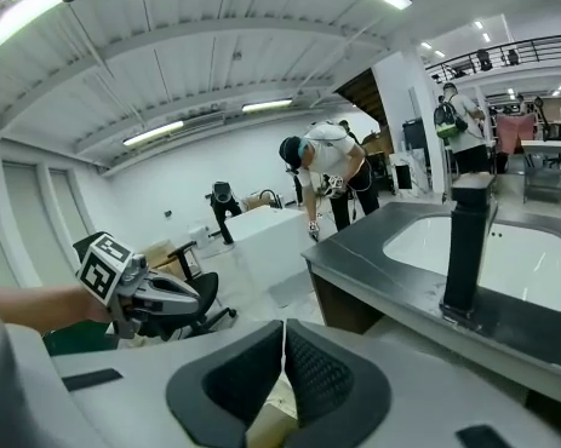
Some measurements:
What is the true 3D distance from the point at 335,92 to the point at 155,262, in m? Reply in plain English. The segment joining the point at 335,92 and the point at 155,262 has a length of 5.185 meters.
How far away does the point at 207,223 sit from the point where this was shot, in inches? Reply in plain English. In camera coordinates, the point at 207,223 has a depth of 185.7 inches.
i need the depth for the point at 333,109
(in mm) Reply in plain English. From where the picture was taken, the point at 333,109 is about 5119 millimeters away.
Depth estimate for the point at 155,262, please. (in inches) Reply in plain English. The depth of the point at 155,262 is 87.6 inches.
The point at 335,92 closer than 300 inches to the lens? yep
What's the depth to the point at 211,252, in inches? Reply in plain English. The z-distance from the camera to the point at 211,252 is 143.0 inches.
